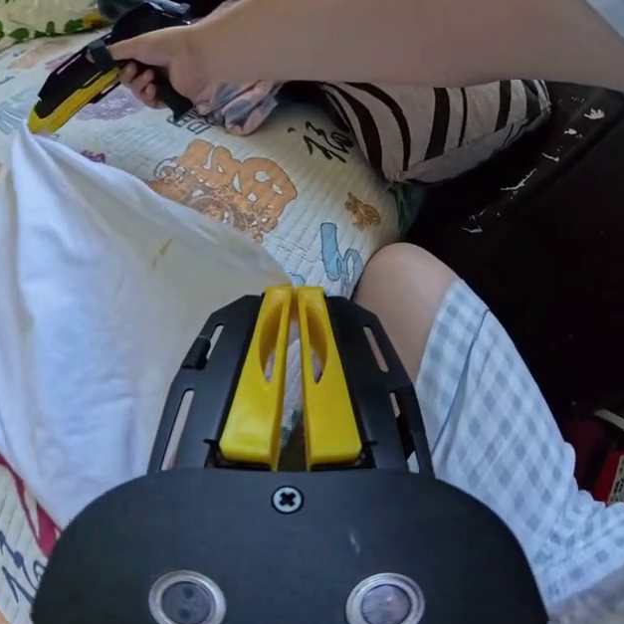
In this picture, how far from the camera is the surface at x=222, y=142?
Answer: About 20 centimeters.
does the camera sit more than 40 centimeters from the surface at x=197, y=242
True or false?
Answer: False.
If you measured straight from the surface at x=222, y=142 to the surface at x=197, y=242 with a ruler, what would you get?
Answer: About 11 centimeters.
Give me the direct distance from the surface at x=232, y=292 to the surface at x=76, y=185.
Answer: About 13 centimeters.
